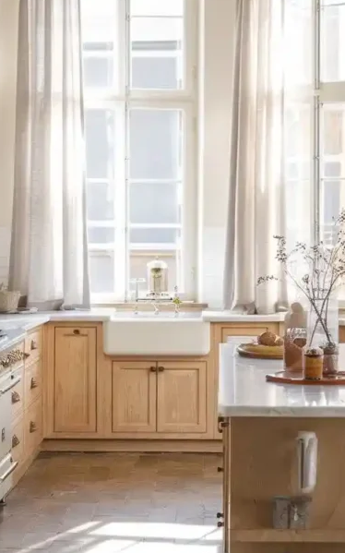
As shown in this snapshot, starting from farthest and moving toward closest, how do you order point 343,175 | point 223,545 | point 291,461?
point 343,175 > point 223,545 > point 291,461

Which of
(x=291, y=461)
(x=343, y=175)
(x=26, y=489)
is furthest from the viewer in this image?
(x=343, y=175)

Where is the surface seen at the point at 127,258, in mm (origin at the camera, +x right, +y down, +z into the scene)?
(-321, -126, 7131)

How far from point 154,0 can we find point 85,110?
0.93 metres

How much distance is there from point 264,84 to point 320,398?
389cm

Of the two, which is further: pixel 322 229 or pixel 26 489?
pixel 322 229

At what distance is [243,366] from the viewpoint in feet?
12.7

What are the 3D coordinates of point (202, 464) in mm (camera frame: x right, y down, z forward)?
(185, 1161, 6097)

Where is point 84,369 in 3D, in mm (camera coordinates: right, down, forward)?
(-564, 597, 6349)

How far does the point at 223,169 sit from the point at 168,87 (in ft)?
2.46

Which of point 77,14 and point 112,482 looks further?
point 77,14

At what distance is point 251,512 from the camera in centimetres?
314

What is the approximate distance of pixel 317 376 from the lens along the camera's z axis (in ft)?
11.4

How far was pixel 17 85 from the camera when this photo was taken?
6819 mm

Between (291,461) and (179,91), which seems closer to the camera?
(291,461)

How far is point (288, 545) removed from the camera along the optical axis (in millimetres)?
3165

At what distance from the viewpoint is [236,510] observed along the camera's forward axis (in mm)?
3132

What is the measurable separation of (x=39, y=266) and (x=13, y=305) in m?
0.32

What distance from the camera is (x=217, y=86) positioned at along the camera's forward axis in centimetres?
690

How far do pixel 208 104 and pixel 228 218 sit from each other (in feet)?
2.80

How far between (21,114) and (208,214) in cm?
145

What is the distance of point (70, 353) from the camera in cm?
635

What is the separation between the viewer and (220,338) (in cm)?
639
